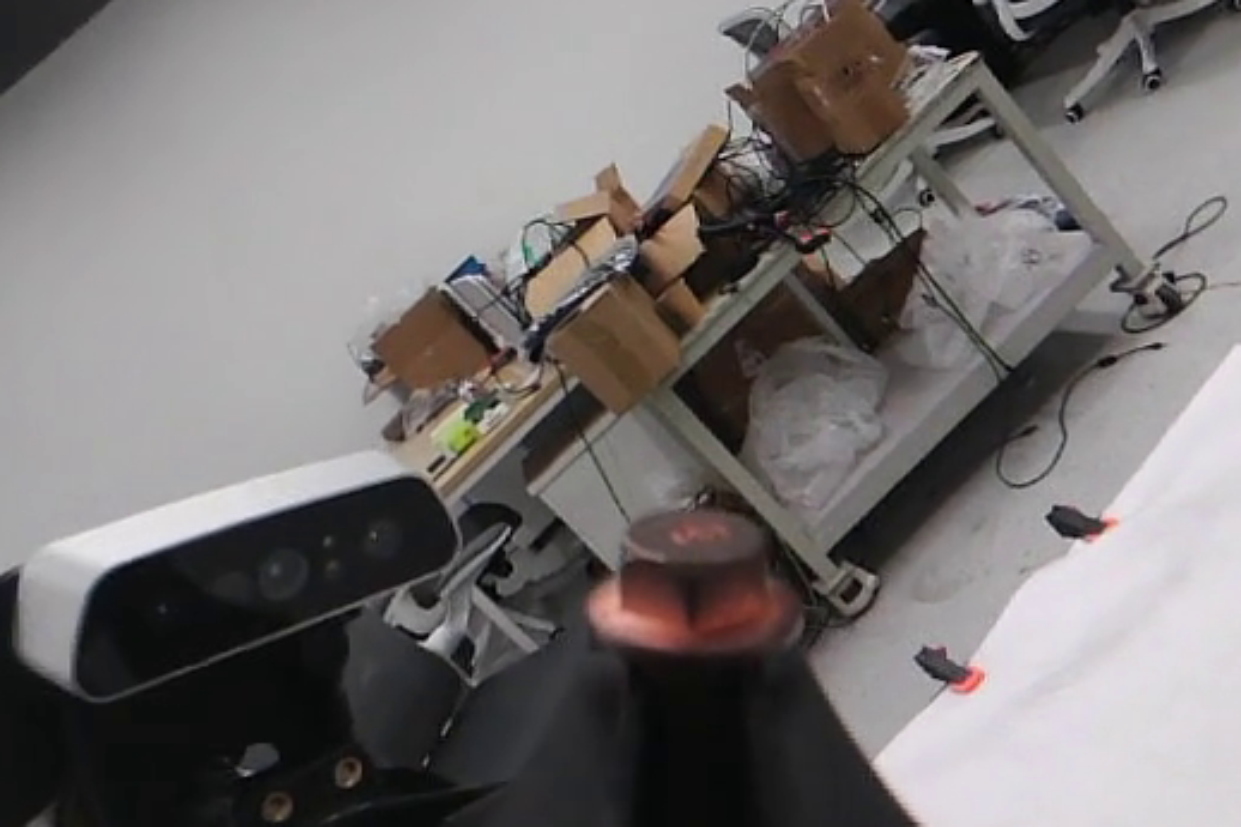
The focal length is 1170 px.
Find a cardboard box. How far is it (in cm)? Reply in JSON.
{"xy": [616, 346], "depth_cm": 241.1}
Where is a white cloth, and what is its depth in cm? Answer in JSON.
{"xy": [1182, 777], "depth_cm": 52.7}
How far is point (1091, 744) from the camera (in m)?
0.584
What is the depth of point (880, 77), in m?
2.437
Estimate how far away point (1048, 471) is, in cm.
235.3
